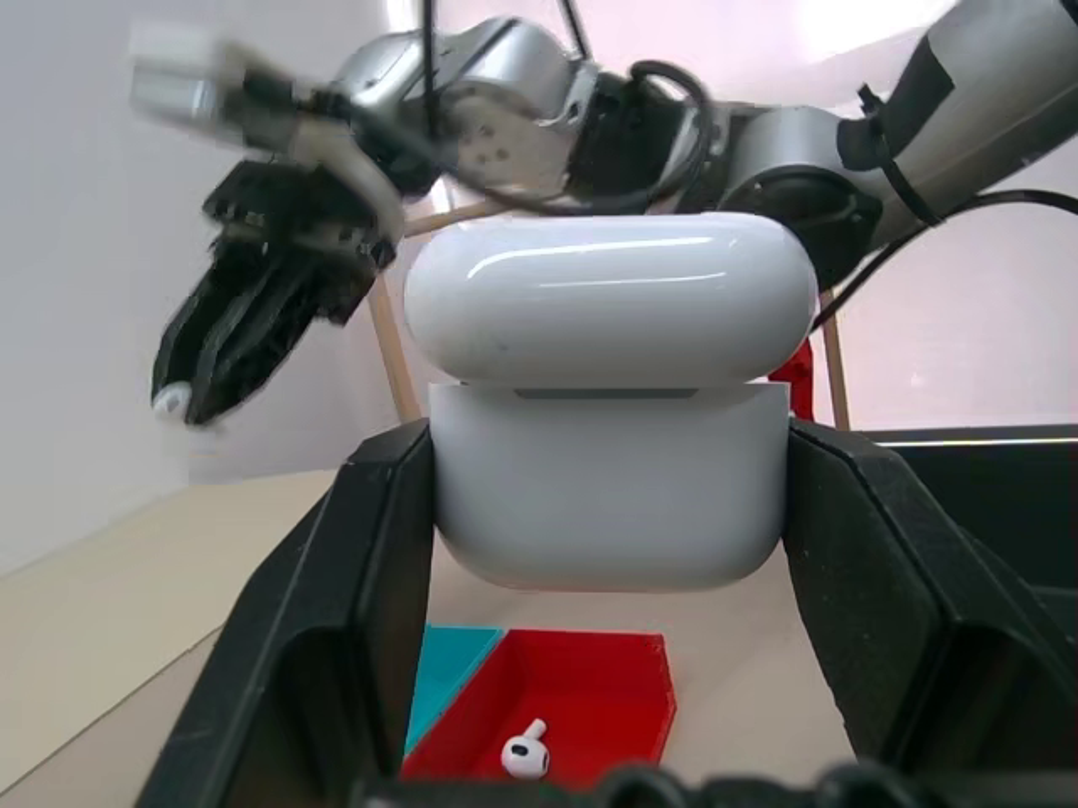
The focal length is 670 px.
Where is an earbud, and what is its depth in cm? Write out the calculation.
Position in the image: (526, 756)
Edge pixels: (504, 749), (546, 749)
Span in pixels = 546 - 504 = 42 px
True span ~ 1.7 cm
Distance = focal length * true span / span in pixels = 670 * 1.7 / 42 = 27.1 cm
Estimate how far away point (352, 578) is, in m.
0.063
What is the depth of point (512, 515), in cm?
8.9
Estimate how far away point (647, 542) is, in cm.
8.7
